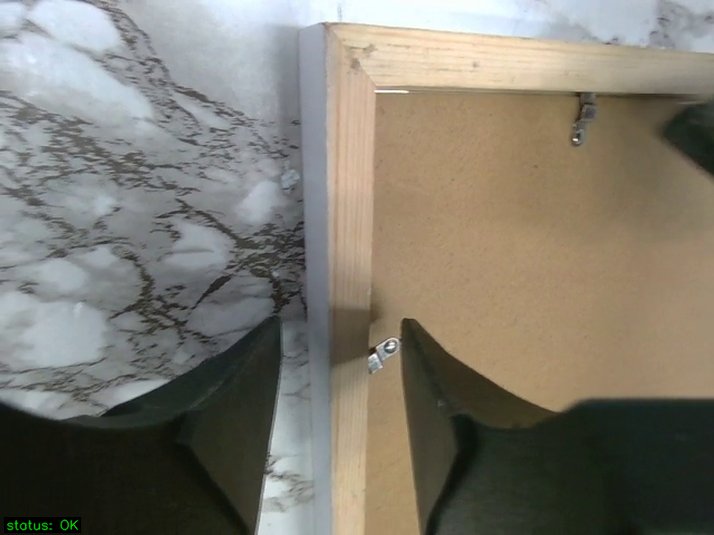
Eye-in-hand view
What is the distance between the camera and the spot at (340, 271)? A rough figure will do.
132 mm
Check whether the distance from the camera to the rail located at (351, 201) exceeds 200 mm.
no
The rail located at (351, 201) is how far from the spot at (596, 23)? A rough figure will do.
128 mm
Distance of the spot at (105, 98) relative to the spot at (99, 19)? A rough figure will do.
18 mm
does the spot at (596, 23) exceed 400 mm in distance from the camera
no
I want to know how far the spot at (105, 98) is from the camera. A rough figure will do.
109 mm
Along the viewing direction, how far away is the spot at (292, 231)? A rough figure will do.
144 mm
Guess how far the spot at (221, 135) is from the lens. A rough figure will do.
124 mm
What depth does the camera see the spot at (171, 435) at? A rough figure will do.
62 mm
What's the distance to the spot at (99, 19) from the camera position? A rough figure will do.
104 mm
